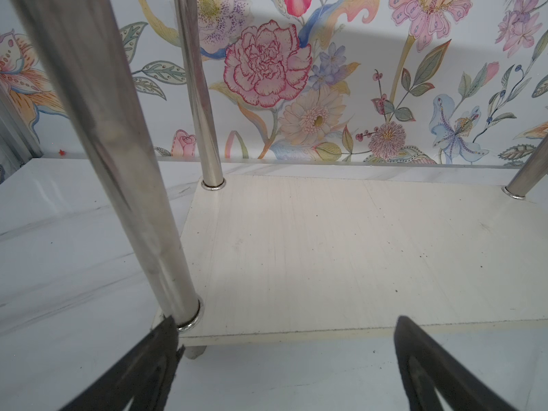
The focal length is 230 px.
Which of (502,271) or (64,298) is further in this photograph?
(64,298)

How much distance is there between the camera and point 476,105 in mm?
490

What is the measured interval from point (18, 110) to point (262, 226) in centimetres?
49.5

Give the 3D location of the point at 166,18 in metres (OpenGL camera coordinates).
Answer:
(-0.165, 0.272, -0.362)

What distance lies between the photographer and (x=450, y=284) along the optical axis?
0.721 ft

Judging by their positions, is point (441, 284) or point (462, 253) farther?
point (462, 253)

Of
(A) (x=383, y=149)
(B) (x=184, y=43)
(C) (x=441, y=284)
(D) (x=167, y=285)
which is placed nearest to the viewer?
(D) (x=167, y=285)

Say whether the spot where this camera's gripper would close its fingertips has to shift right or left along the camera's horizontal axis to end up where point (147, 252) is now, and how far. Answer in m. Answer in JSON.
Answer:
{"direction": "left", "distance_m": 0.075}

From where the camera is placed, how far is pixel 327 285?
8.39 inches

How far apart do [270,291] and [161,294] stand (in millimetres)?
88

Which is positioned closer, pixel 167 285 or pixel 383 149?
pixel 167 285

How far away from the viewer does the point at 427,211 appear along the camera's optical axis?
292 mm

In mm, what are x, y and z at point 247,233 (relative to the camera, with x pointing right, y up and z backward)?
(-27, -28, -251)

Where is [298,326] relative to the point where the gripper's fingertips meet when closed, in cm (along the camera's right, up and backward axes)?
(1.5, -4.3, -9.1)

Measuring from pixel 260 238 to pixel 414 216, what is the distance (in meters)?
0.20

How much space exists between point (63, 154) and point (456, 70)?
800 mm

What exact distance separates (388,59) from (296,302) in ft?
1.47

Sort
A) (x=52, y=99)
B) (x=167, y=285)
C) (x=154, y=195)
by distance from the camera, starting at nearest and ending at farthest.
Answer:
1. (x=154, y=195)
2. (x=167, y=285)
3. (x=52, y=99)

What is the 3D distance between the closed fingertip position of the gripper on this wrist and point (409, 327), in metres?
0.05

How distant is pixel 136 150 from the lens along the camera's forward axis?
0.10m

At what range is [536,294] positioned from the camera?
0.713 feet

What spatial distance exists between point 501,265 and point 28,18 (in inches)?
14.73

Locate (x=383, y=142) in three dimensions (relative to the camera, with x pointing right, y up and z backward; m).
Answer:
(0.260, 0.139, -0.526)

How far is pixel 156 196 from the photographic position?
0.395 ft

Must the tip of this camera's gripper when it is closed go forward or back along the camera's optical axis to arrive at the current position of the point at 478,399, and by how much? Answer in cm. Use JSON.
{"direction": "back", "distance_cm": 4.0}

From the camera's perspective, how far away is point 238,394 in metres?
0.21

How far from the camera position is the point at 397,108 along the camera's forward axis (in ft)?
1.58
